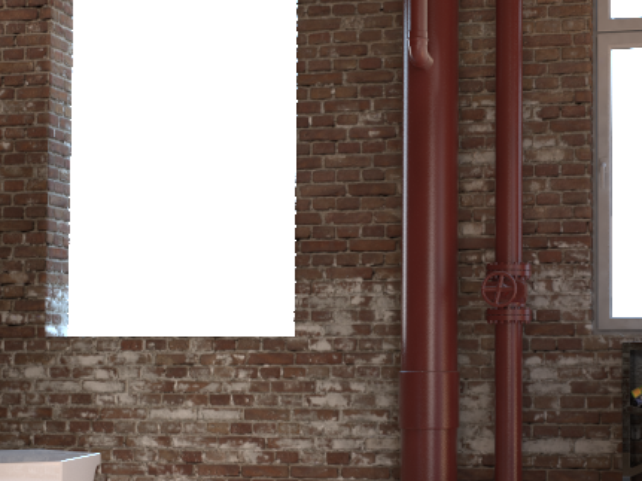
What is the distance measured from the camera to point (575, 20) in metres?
5.98

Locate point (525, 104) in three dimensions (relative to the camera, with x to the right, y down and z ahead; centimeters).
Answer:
(94, -62, 602)

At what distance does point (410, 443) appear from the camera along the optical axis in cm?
575

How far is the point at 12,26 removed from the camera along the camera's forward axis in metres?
6.87

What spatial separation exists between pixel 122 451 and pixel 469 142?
7.39 feet

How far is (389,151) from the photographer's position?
6.21 meters

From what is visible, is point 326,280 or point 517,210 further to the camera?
point 326,280

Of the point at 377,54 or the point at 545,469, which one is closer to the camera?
the point at 545,469

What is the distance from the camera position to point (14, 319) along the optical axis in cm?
674

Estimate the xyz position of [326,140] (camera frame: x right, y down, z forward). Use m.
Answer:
(0.03, -0.47, 6.31)

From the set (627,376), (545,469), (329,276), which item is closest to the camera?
(627,376)

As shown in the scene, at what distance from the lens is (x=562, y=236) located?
592 centimetres

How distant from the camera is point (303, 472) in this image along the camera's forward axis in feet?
20.4

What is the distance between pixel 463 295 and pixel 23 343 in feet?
7.36

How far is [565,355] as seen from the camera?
5.87 m

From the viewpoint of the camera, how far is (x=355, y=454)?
6.13 m

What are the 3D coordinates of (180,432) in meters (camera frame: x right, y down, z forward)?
(-0.66, 0.93, 6.42)

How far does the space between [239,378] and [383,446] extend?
78cm

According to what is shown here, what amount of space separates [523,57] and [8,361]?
2.95m

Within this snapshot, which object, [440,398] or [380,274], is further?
[380,274]

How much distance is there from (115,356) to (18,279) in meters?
0.65

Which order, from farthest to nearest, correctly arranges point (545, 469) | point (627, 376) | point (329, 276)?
point (329, 276) → point (545, 469) → point (627, 376)

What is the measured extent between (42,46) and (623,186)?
2992 mm
